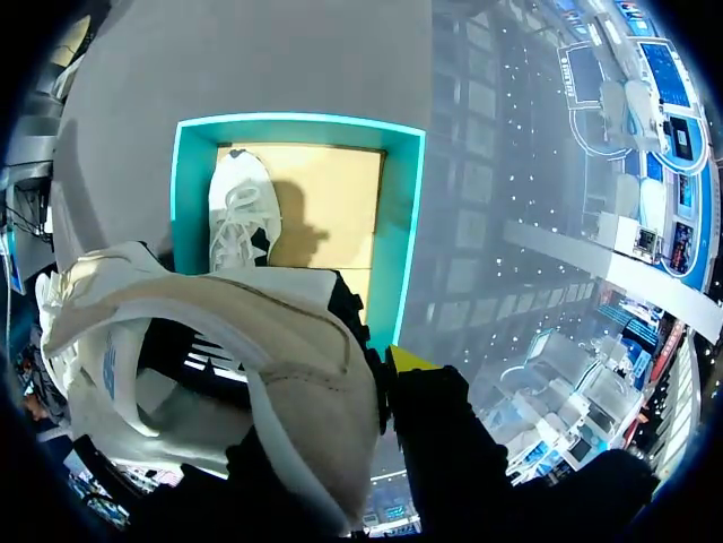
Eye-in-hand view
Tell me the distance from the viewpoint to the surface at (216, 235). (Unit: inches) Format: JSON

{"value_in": 11}

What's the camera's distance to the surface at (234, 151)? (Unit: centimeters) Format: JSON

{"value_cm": 27}

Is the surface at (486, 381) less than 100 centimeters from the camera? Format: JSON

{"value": true}

